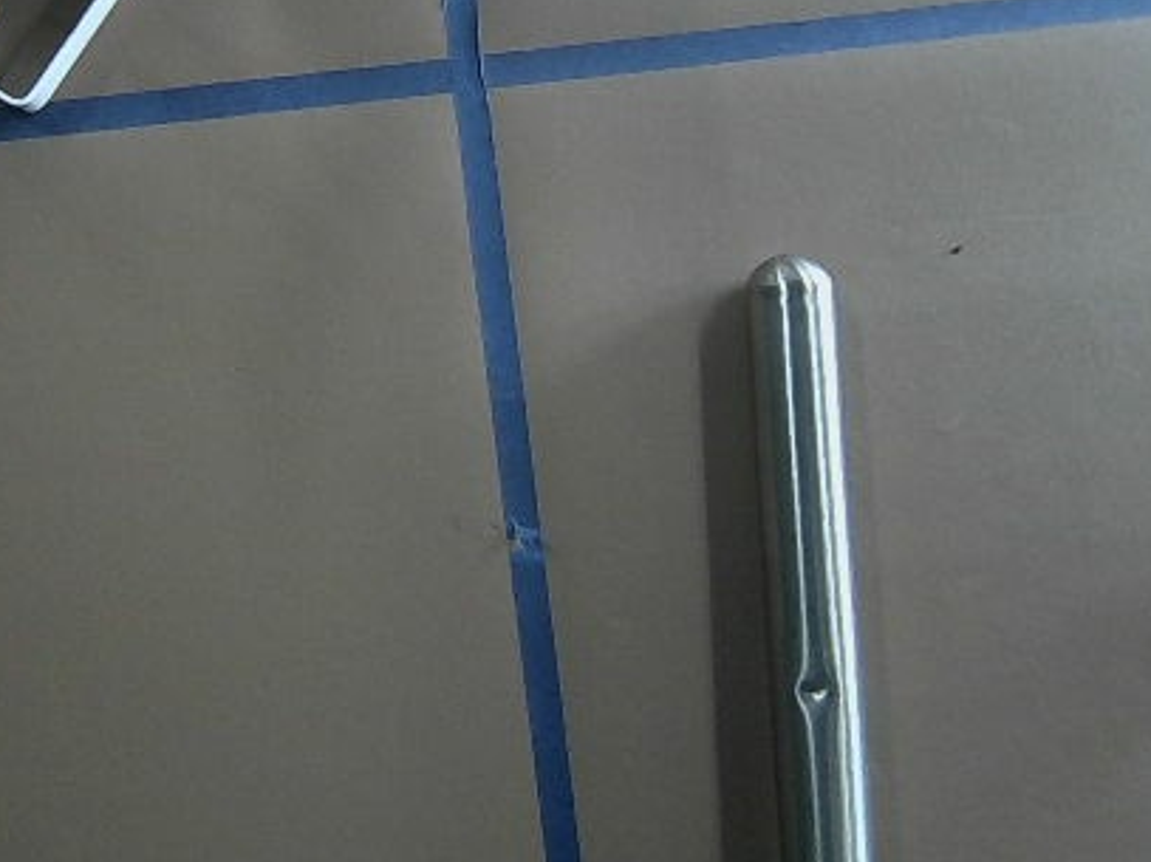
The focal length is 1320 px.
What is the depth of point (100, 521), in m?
0.364
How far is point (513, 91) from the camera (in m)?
0.376
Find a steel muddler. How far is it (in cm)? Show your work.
Pixel: (813, 626)
Opposite edges: (773, 597), (855, 593)
Span in pixels = √((855 - 773)² + (597 - 593)²) = 82 px
True span ≈ 2.2 cm
Distance from the camera = focal length · true span / span in pixels = 1320 · 2.2 / 82 = 35.4 cm
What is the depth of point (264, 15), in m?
0.372
